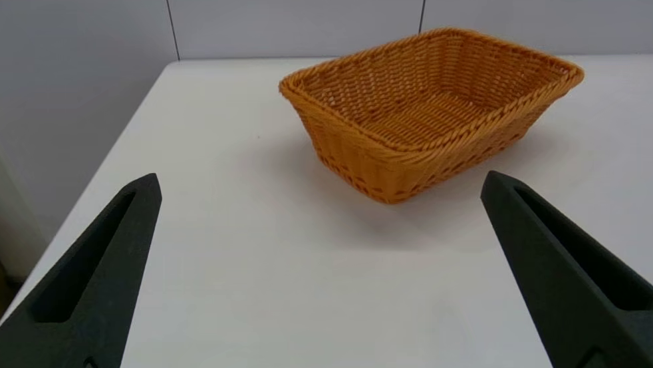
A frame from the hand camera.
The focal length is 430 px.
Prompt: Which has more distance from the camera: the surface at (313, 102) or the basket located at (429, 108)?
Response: the basket located at (429, 108)

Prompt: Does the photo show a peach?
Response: no

